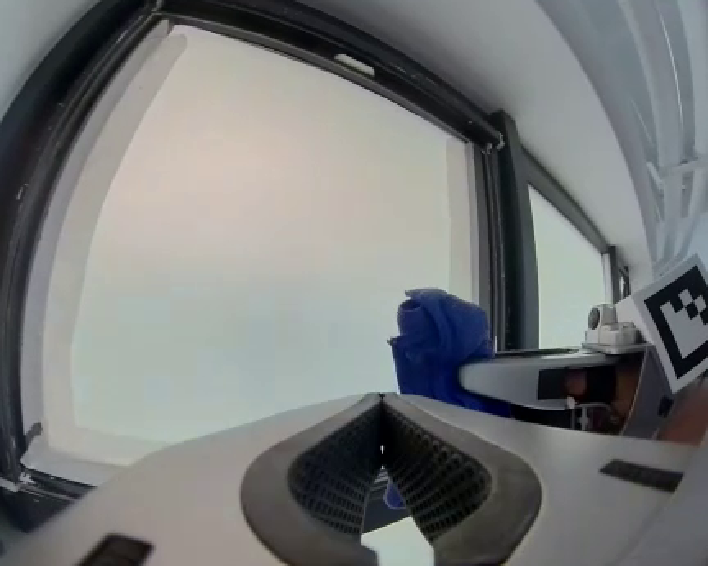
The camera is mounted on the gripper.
Along the viewing direction, how far away is the spot at (184, 433)?
=> around 28.5 cm
How far off is the spot at (261, 145) from whoever took this picture?
=> around 37.3 cm
What's the range from the camera to the spot at (558, 182)?
=> around 82.1 cm
How far does the camera sit from the spot at (535, 292)?
=> around 49.8 cm
